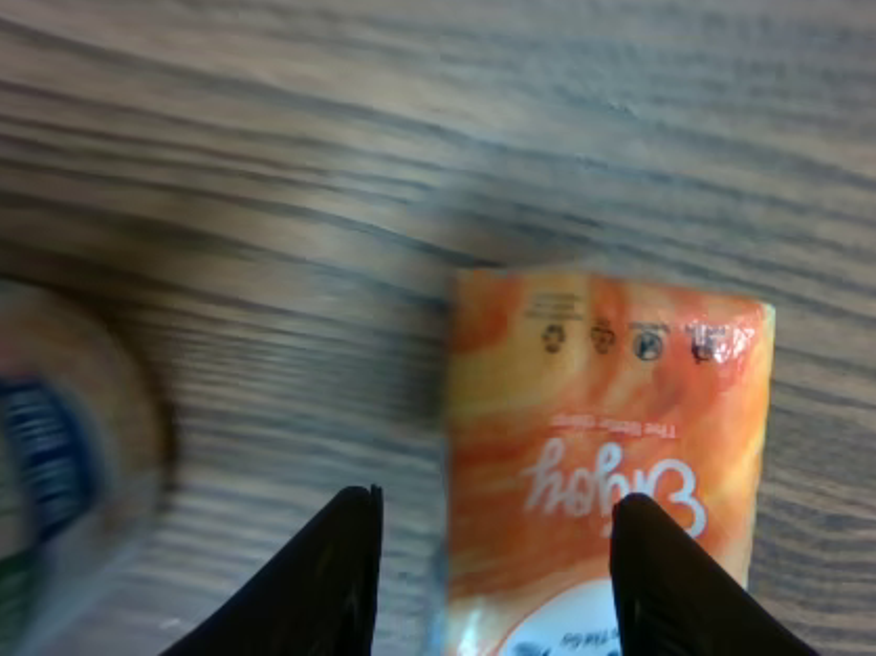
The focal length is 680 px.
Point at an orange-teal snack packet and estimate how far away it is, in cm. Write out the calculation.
Location: (606, 380)
Edges: (448, 462), (759, 465)
Size in the image = sqrt((759 - 448)**2 + (465 - 462)**2) = 311 px
Physical size ~ 4.8 cm
Distance from the camera = focal length * physical size / size in the image = 680 * 4.8 / 311 = 10.5 cm
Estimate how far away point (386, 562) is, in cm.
13.3
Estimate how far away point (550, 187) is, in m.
0.131
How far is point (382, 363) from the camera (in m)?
0.132
